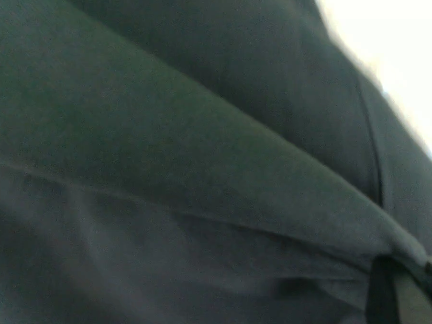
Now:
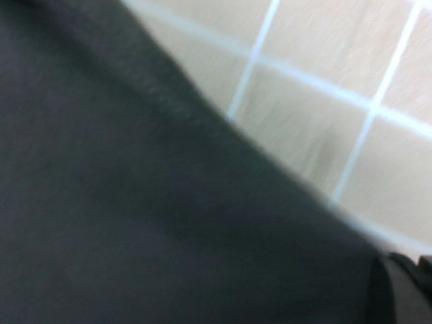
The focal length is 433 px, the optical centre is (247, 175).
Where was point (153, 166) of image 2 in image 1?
out of view
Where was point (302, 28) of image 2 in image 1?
out of view
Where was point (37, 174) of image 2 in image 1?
out of view
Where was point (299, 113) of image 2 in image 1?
out of view
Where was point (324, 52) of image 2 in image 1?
out of view
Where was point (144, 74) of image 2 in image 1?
out of view
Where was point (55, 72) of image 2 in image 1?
out of view
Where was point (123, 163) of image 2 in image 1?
out of view
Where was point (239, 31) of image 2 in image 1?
out of view
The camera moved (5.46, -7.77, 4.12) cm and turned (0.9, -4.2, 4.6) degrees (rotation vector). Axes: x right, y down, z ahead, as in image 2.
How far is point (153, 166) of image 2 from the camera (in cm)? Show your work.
Match in image 1: out of view, so can't triangulate
Depth ≈ 14.4 cm
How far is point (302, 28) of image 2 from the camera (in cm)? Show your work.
Match in image 1: out of view, so can't triangulate
Depth ≈ 14.4 cm
